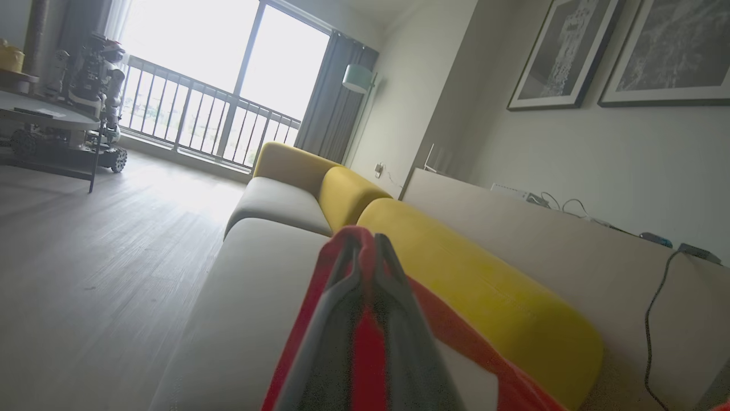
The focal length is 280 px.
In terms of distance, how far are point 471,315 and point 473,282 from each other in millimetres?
86

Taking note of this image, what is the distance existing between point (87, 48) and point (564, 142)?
2.87 metres

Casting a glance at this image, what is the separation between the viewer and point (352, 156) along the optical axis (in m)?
3.02

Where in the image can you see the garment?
(451,334)

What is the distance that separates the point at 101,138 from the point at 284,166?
4.419 ft

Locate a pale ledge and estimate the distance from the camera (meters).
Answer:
(570,245), 0.807 meters

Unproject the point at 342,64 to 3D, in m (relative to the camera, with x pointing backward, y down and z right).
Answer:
(-3.206, -1.527, -0.232)

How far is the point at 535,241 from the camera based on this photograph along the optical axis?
91.4 centimetres

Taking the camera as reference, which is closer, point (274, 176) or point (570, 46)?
point (570, 46)

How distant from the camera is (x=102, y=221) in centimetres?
146.4

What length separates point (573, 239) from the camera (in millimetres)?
803

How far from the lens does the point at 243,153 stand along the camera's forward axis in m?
3.29

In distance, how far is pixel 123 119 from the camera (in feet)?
9.31

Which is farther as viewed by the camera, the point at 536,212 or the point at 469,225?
the point at 469,225

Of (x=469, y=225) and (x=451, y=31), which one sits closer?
(x=469, y=225)

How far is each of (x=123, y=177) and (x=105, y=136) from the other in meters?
0.32

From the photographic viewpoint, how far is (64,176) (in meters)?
1.77

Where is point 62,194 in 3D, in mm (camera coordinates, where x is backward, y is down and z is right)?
(-1563, -18, -1766)

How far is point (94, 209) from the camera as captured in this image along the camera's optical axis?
5.091ft
